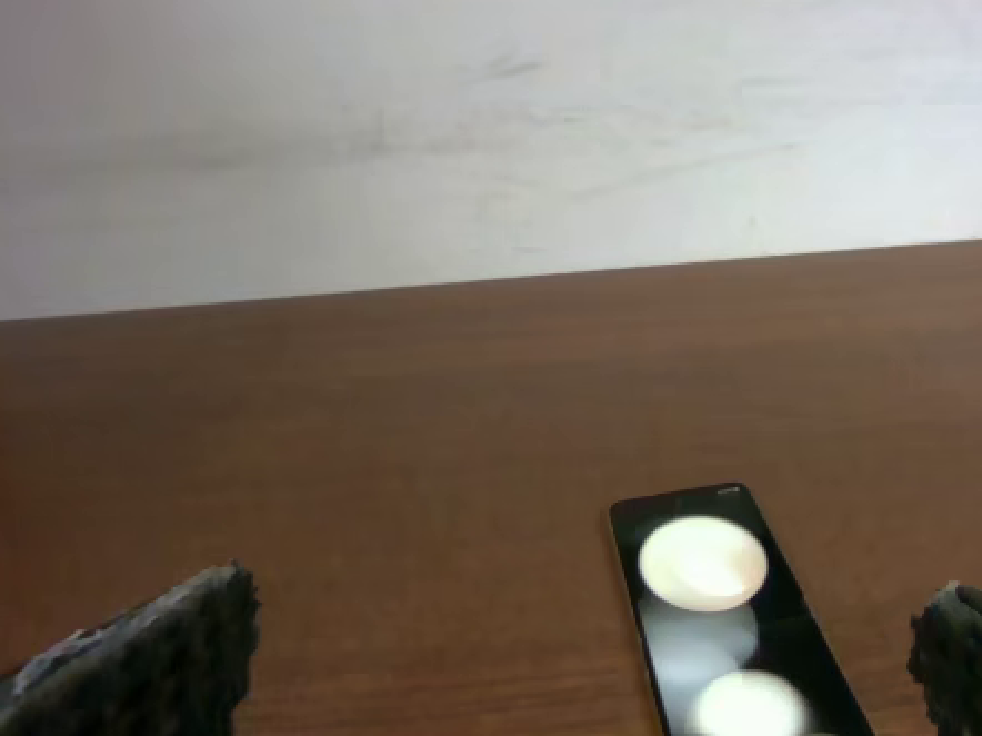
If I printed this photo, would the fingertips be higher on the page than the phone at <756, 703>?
Yes.
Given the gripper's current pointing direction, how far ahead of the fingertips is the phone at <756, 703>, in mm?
107mm.
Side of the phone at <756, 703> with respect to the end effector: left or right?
Right.
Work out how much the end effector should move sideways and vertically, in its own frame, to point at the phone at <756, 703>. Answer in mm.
56mm to the right and 151mm down.
